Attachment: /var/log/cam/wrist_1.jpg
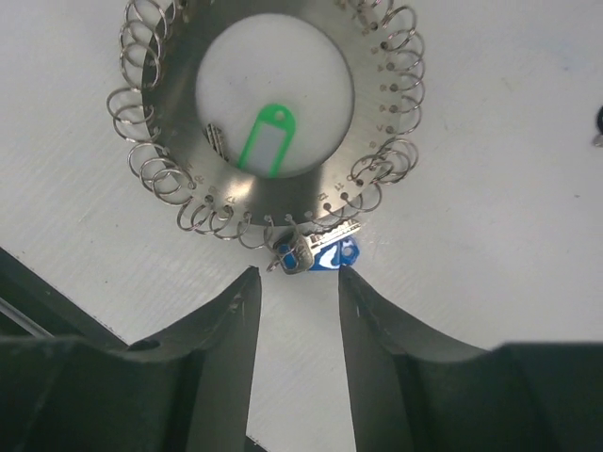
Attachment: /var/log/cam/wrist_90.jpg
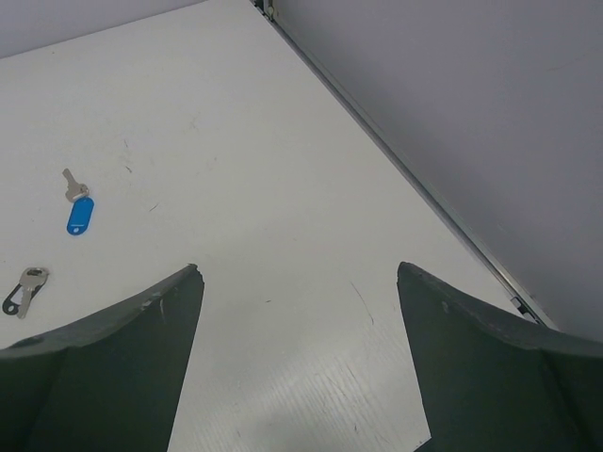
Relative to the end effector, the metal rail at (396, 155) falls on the right.
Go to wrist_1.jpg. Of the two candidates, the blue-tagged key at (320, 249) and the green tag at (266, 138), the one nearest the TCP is the blue-tagged key.
